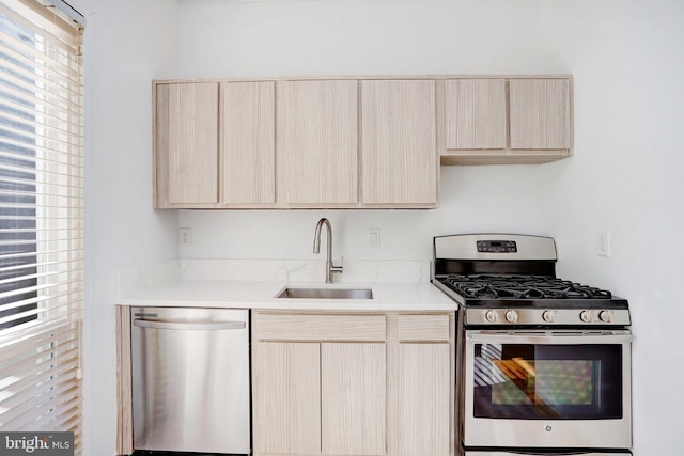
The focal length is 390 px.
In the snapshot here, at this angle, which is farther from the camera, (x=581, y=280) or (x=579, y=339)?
(x=581, y=280)

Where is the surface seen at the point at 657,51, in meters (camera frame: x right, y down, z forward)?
(1.25, -0.70, 1.54)

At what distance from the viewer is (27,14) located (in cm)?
148

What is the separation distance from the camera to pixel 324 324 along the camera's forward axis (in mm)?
1875

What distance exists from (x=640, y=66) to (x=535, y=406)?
155cm

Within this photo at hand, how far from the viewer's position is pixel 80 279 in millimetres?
1712

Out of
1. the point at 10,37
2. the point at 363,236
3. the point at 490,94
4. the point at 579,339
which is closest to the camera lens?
the point at 10,37

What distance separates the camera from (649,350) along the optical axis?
1647mm

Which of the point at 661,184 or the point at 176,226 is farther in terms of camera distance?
the point at 176,226

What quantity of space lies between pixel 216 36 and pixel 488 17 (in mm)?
1770

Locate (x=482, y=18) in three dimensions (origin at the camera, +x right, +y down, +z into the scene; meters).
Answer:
(0.90, -1.34, 2.49)

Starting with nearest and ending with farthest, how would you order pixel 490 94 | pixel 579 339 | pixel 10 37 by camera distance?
pixel 10 37 → pixel 579 339 → pixel 490 94

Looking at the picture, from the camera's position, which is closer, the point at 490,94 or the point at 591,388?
the point at 591,388

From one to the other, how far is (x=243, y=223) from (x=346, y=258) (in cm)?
72

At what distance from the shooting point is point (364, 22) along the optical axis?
253cm

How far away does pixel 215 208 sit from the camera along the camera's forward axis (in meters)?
2.25

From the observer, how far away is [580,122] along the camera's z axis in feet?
6.80

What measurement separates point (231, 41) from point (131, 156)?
1.07m

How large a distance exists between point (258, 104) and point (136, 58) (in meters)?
0.66

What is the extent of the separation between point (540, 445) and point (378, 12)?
261 centimetres

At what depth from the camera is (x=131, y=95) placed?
6.64 ft

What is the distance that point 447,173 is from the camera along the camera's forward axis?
250cm

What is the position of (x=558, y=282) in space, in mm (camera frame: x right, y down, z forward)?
(1206, 304, 2164)
